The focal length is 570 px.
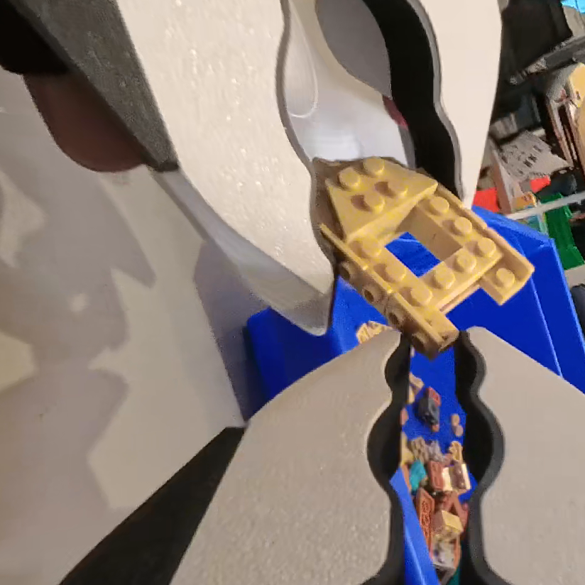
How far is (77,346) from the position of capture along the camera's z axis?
0.619 ft

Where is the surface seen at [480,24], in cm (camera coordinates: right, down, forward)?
(4.5, -6.0, 13.2)

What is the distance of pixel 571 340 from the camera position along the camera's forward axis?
1.372 ft

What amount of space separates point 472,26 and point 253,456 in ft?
0.345

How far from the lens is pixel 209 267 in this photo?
9.82 inches

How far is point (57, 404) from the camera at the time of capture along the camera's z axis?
176 millimetres

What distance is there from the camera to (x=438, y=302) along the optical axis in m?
0.128

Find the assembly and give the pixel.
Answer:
(419,253)

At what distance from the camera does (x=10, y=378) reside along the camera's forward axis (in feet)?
0.556

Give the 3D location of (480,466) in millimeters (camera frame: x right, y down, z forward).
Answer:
(34, 31, 95)

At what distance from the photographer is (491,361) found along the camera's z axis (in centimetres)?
10.6

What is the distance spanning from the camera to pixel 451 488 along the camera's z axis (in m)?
0.334
